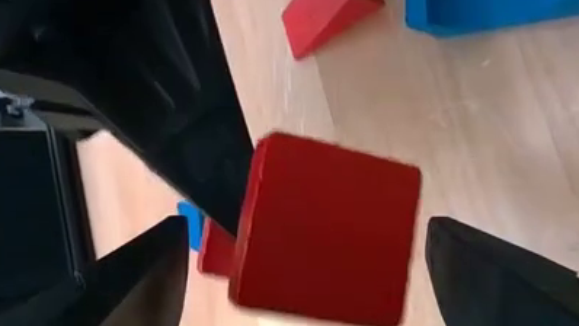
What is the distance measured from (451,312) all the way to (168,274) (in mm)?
57

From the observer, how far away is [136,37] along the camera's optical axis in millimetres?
116

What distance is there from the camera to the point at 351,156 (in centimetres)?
7.7

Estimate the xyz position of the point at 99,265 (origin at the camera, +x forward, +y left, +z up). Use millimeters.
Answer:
(79, 32, -18)

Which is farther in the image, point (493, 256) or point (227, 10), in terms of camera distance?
point (227, 10)

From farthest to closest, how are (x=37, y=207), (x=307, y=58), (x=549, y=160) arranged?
(x=37, y=207) → (x=307, y=58) → (x=549, y=160)

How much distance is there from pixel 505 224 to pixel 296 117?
120 millimetres

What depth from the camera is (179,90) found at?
117 millimetres

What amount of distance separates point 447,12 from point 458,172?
66mm

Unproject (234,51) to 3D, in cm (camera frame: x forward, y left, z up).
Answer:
(29.4, 3.5, 7.0)

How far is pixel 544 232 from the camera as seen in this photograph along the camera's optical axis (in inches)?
7.20

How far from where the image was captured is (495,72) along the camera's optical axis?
0.19 metres

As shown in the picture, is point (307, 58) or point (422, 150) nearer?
point (422, 150)

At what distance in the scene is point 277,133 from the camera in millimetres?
77

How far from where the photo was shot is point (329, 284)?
0.07 meters

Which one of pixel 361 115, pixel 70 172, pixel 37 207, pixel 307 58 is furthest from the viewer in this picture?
pixel 37 207

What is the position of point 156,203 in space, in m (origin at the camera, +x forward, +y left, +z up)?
(0.361, 0.104, -0.031)

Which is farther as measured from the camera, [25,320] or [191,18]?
[191,18]

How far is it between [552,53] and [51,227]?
4.889ft

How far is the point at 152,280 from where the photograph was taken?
7.9cm

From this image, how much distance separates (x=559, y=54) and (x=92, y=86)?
16.2cm

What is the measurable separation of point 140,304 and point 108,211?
368 mm

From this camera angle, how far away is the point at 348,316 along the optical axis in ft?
0.25
